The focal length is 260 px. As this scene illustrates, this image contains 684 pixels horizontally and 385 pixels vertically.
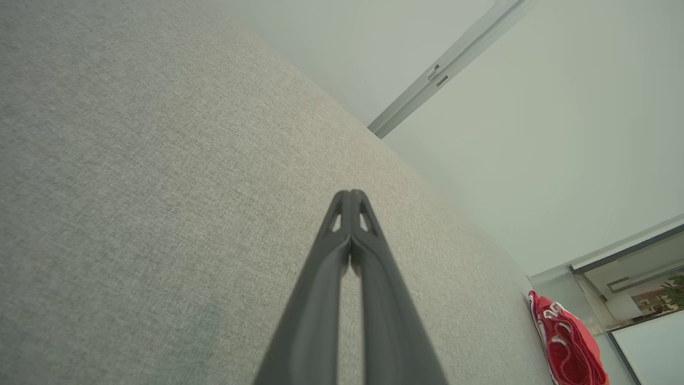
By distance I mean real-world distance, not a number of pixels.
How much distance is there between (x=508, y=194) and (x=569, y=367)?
60.9 centimetres

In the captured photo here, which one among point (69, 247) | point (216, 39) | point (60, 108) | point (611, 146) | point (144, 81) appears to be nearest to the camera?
point (69, 247)

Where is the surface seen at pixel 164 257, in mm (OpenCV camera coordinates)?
(-104, 43, 150)

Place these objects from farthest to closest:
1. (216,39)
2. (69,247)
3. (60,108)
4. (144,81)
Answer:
(216,39), (144,81), (60,108), (69,247)

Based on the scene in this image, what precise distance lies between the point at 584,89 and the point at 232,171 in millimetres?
902

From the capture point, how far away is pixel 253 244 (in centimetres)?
18.9

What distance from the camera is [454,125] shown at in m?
0.776

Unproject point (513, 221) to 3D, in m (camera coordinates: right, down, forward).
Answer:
(0.647, 0.142, 0.968)

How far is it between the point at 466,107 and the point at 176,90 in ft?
2.413

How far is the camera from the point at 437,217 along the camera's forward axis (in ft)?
1.406

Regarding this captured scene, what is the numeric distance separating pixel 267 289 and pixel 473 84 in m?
0.746

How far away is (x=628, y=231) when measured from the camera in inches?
36.45

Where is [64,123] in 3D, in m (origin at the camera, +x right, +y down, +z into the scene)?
(-0.169, -0.037, 0.149)

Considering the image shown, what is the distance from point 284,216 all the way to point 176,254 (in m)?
0.084

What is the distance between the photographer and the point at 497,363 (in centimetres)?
31.2

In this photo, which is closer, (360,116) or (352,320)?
(352,320)

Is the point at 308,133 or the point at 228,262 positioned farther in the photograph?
the point at 308,133

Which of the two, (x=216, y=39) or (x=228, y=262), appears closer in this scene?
(x=228, y=262)

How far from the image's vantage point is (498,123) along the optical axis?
0.755 m

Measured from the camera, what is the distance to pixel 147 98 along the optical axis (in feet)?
0.640

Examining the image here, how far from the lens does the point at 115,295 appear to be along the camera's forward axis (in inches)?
5.02

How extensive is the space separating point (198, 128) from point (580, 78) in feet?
2.937

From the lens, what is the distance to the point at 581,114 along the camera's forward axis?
0.709 meters
